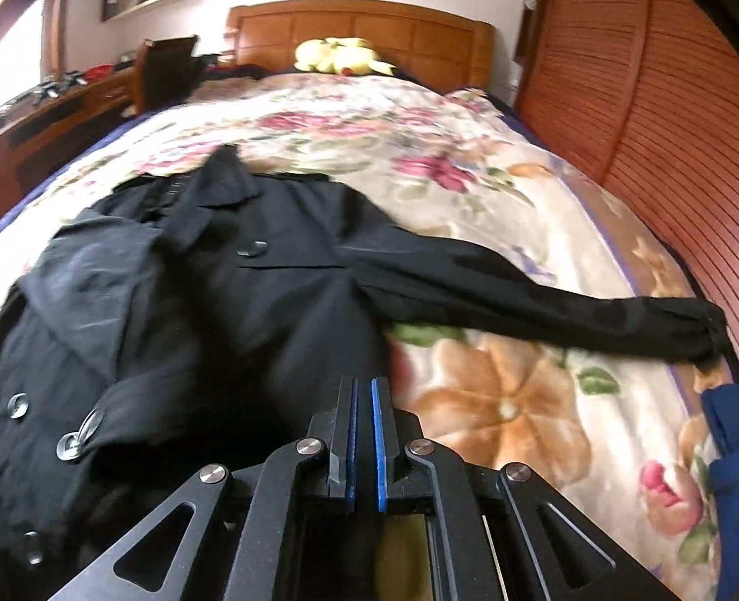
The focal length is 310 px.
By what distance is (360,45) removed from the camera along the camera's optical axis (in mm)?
1175

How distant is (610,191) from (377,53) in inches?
49.84

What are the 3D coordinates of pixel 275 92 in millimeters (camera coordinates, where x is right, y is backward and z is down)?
(-394, -1109, -897)

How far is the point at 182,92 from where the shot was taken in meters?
1.03

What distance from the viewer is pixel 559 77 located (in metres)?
0.73

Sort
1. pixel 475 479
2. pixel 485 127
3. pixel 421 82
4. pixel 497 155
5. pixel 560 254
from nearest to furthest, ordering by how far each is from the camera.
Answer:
pixel 475 479 < pixel 560 254 < pixel 497 155 < pixel 485 127 < pixel 421 82

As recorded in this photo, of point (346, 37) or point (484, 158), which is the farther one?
point (346, 37)

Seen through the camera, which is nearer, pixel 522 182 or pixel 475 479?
pixel 475 479

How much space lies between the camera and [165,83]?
2.895 feet

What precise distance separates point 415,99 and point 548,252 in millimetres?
1044

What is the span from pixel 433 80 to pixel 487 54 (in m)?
0.35

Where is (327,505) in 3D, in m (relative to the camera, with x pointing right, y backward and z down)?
(-0.009, -0.061, 0.047)

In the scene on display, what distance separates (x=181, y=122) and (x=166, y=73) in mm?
367

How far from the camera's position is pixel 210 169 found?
1.503 ft

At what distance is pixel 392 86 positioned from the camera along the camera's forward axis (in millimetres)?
1133

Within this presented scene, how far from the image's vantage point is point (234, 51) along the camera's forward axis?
3.893ft

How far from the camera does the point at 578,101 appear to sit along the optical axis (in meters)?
0.66

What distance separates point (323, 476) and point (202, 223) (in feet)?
1.24

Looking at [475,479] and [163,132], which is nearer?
[475,479]

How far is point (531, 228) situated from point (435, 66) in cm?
133.2

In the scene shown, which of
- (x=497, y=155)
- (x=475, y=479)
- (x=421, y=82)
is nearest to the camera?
(x=475, y=479)

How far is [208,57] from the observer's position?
3.839 ft

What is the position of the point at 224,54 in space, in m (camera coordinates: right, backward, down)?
(-0.768, -1.188, -1.336)
